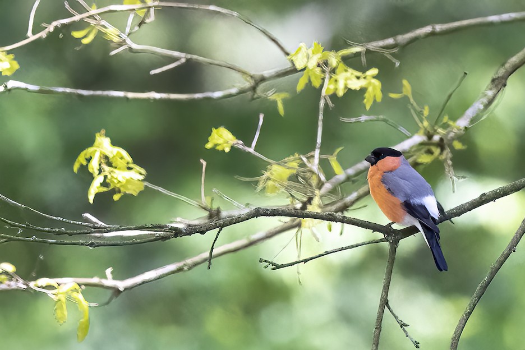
For this image, determine the depth of the bird perched on branch @ column 405, row 198. Answer in feet. Number only.
4
How far is the thin twig @ column 317, row 256 from where the picture was taken? Answer in feet. Number only.
3
What's the distance from my viewpoint to the spot at pixel column 79, row 205? Answer in feet. Number only.
4
